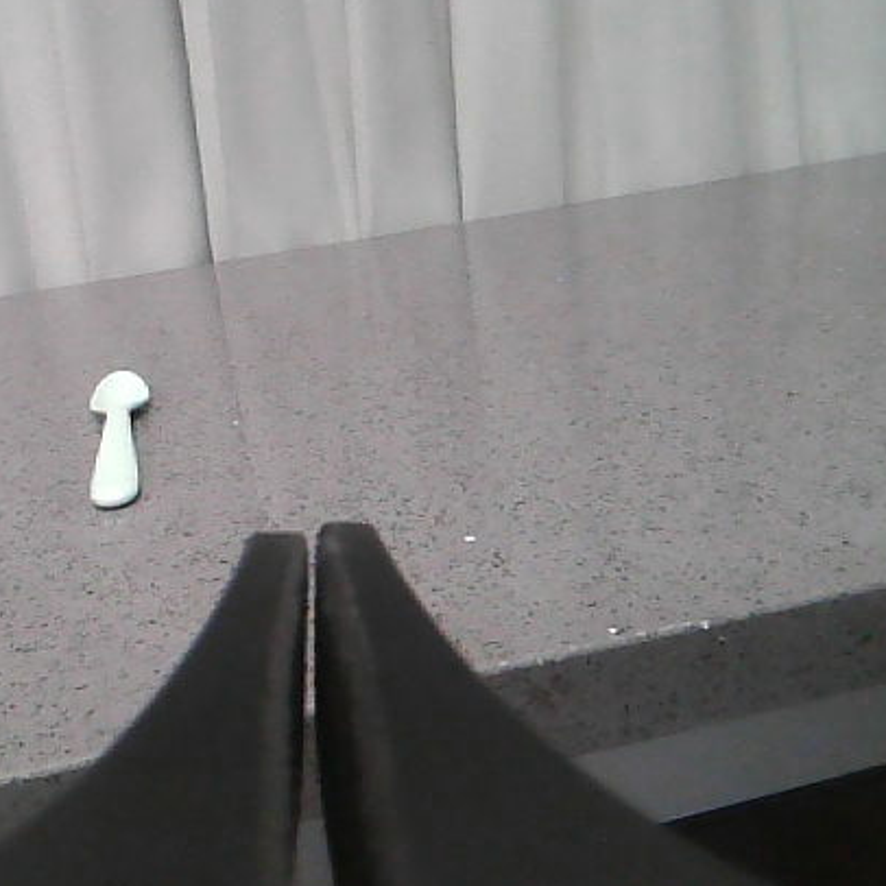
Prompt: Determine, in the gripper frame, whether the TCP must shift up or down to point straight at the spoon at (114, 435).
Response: down

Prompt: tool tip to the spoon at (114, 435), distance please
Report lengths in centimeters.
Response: 43.7

